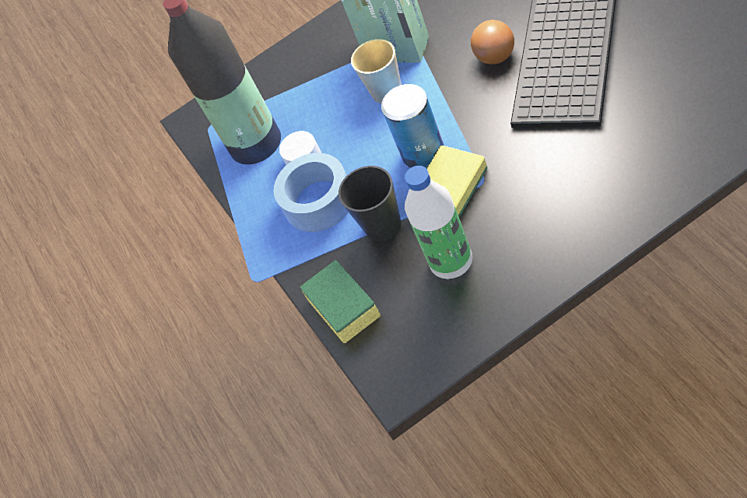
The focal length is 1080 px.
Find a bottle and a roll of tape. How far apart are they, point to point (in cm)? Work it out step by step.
Bottle: at (221, 83), depth: about 155.4 cm
Roll of tape: at (301, 179), depth: about 162.4 cm
Offset in the image plane: about 17.3 cm
Depth offset = 162.4 - 155.4 = 7.0 cm
Distance = sqrt(offset in the image plane^2 + depth offset^2) = sqrt(17.3^2 + 7.0^2) = 18.7 cm
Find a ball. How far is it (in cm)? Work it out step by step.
Position in the image: (492, 42)
Edges: (492, 20), (492, 64)
Size in pixels = 64 - 20 = 44 px
True size: about 6.5 cm
Depth = focal length * true size / size in pixels = 1080 * 6.5 / 44 = 159.5 cm
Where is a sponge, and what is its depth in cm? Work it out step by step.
Position in the image: (340, 301)
Edges: (321, 316), (359, 285)
Size in pixels = sqrt((359 - 321)^2 + (316 - 285)^2) = 49 px
True size: about 6.7 cm
Depth = focal length * true size / size in pixels = 1080 * 6.7 / 49 = 147.7 cm
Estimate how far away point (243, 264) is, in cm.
254.8
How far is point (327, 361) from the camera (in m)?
2.335
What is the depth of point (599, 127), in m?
1.552
